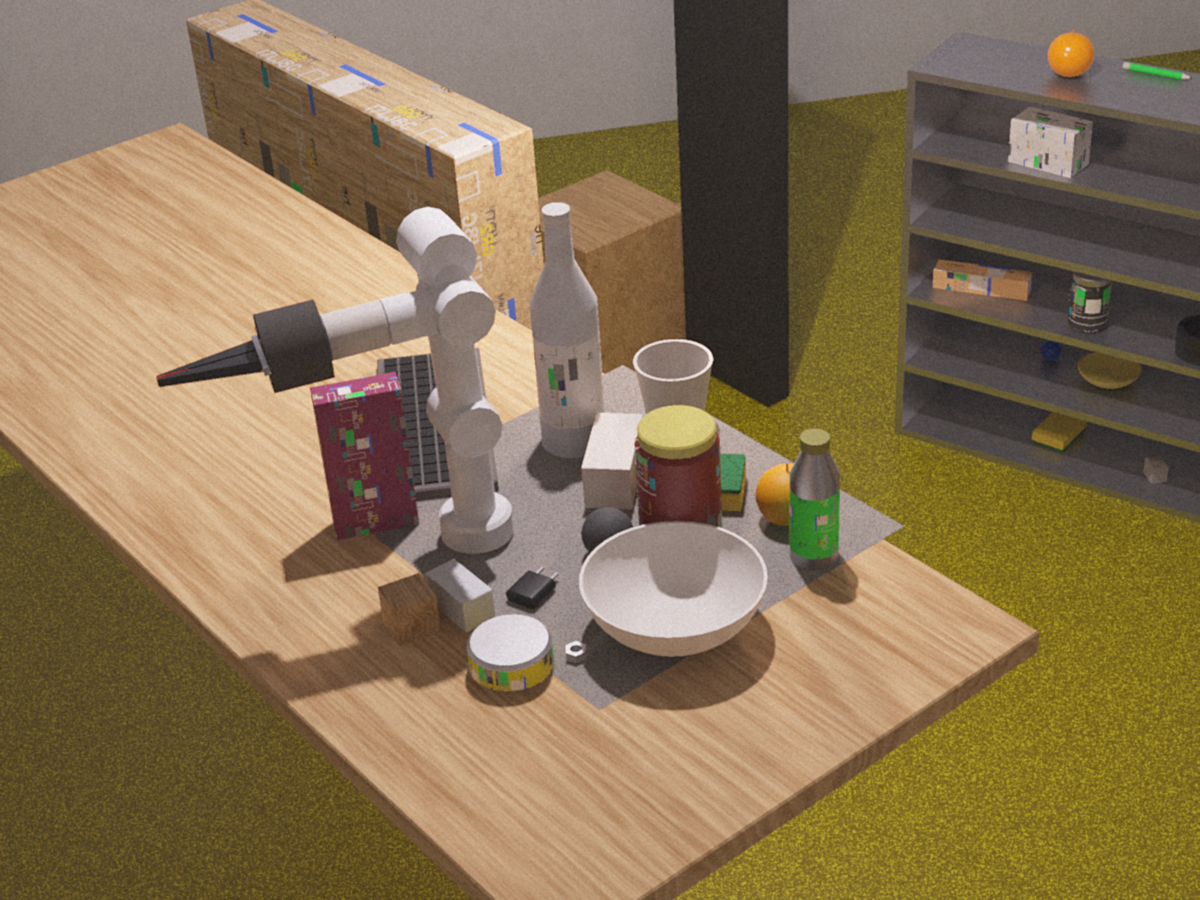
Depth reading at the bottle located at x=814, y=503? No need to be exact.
~1.9m
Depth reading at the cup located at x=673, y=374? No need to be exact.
~2.2m
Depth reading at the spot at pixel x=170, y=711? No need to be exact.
~3.1m
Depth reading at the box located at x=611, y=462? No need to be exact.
~2.0m
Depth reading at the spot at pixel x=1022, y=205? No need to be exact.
~3.5m
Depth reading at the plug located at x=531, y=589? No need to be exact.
~1.9m
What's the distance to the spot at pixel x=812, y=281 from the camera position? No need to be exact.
~4.2m
